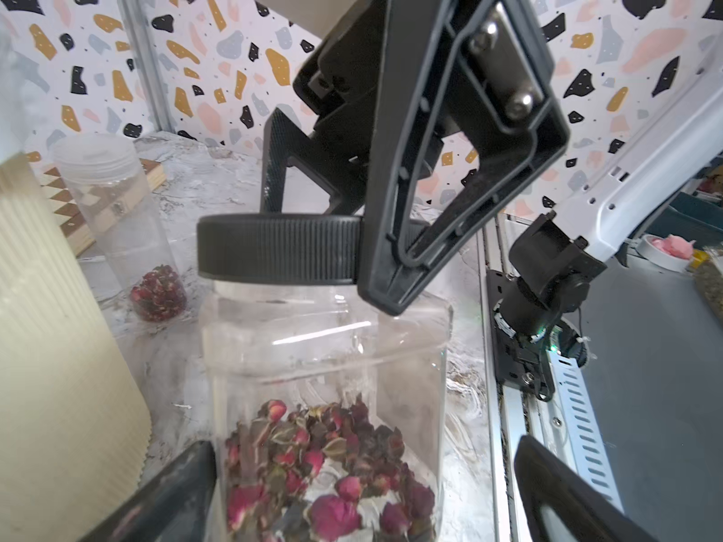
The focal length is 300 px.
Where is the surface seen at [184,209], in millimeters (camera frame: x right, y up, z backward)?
(-294, 94, -514)

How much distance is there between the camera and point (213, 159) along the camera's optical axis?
0.64 meters

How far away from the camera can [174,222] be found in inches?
19.12

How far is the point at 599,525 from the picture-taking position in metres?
0.06

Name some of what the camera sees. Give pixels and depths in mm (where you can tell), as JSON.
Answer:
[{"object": "ribbed black lid", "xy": [275, 248], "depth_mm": 81}, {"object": "tabletop", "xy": [464, 376], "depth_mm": 364}, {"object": "ribbed bin", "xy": [23, 328], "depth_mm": 121}, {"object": "jar", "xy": [323, 357]}]

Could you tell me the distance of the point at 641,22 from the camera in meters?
0.44

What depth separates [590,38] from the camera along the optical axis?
0.46 metres

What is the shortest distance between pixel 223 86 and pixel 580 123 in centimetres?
67.7

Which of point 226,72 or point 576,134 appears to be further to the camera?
point 226,72

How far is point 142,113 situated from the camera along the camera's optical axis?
657mm

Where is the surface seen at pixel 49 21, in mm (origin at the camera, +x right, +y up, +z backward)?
(-475, 356, -488)

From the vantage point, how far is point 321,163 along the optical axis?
6.58 inches

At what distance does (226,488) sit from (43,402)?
10.5 centimetres

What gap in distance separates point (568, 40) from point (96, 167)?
0.62 m

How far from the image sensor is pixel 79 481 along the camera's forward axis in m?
0.15

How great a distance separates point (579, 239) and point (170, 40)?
2.516ft

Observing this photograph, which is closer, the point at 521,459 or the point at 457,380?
the point at 521,459

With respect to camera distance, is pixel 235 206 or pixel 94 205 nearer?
pixel 94 205
